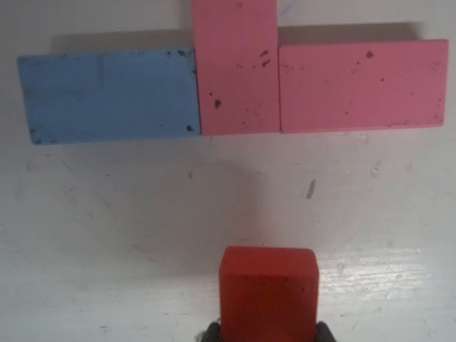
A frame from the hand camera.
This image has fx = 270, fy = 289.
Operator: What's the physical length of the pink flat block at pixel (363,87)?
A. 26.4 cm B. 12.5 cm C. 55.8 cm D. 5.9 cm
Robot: D. 5.9 cm
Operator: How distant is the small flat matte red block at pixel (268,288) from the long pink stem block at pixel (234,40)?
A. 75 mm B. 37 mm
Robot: A. 75 mm
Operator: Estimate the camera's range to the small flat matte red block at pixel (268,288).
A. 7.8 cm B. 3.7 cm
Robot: A. 7.8 cm
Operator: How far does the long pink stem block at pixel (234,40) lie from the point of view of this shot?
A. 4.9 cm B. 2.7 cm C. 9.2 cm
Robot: C. 9.2 cm
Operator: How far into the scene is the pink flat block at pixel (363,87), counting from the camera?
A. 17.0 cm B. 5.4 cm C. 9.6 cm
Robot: C. 9.6 cm
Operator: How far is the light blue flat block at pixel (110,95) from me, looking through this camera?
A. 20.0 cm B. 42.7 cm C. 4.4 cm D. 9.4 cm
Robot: D. 9.4 cm
